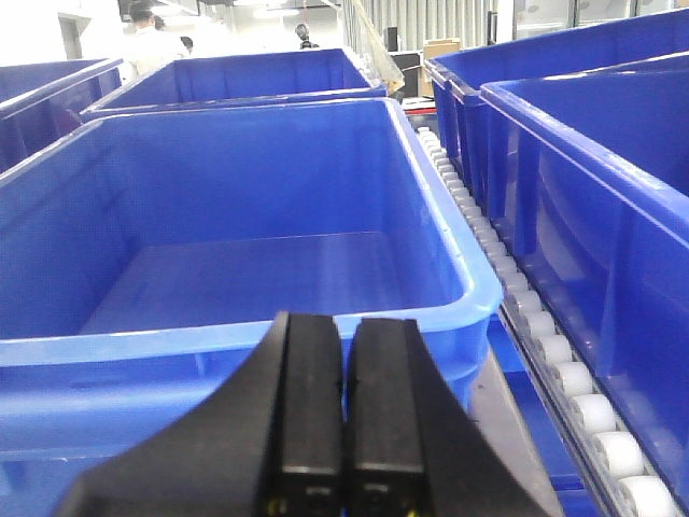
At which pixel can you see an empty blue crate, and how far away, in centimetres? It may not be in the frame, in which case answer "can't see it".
(248, 270), 57.1cm

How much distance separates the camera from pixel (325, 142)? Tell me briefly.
Looks like 58.8cm.

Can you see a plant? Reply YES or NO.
NO

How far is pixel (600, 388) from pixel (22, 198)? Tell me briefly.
It's about 46.1cm.

